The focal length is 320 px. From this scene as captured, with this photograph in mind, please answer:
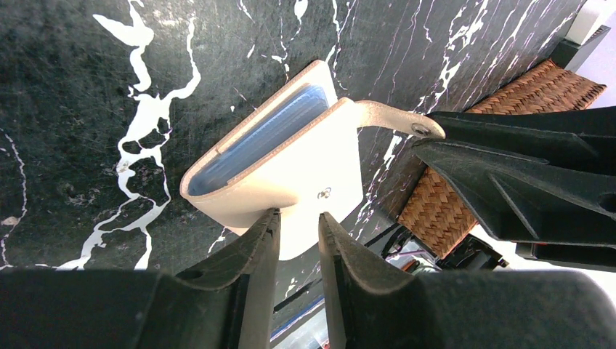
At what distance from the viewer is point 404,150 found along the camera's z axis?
10.86 inches

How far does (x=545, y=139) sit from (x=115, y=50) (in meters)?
0.174

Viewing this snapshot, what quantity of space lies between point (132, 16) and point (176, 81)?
0.071ft

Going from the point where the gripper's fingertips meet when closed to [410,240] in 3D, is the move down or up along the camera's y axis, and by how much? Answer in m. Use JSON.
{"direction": "down", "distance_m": 0.098}

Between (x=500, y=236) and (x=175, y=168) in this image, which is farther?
(x=500, y=236)

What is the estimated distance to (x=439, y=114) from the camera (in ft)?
0.525

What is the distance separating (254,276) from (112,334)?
0.051m

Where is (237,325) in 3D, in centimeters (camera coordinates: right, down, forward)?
(-1.3, 2.9, 6.1)

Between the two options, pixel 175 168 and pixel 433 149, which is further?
pixel 433 149

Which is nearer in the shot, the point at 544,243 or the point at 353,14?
the point at 353,14

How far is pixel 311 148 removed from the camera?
0.123 metres

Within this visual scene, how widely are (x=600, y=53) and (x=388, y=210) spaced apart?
506 millimetres

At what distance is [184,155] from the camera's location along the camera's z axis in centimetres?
11.6

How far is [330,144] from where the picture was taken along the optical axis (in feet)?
0.421

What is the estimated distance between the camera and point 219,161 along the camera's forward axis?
12.2cm

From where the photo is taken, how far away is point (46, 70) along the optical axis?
72mm

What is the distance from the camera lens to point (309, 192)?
0.148 metres

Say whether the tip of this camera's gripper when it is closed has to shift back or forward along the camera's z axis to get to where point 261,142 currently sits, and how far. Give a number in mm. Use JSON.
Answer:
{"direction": "back", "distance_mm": 24}

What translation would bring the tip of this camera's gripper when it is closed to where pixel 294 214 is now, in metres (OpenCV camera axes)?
(-0.002, 0.000, 0.007)

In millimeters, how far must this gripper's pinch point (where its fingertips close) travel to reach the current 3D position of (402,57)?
106

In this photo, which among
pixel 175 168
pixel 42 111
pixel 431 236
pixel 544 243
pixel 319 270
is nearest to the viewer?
pixel 42 111

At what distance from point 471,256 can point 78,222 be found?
0.546m

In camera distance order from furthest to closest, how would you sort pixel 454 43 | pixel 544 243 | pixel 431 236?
pixel 431 236 > pixel 454 43 > pixel 544 243

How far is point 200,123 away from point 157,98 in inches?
0.76

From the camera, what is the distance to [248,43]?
0.103 m

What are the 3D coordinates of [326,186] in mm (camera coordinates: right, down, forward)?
(12, 4, 154)

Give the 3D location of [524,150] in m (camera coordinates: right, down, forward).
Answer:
(0.109, -0.013, 0.153)
